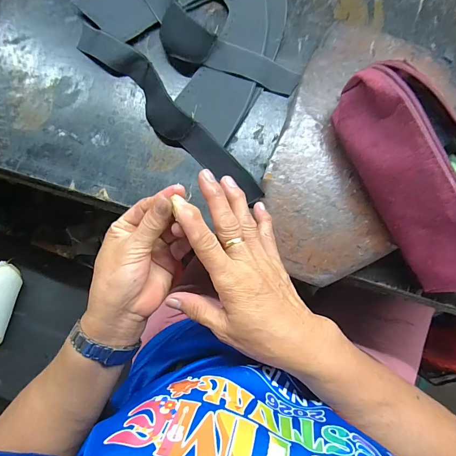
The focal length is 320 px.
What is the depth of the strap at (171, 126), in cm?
34.1
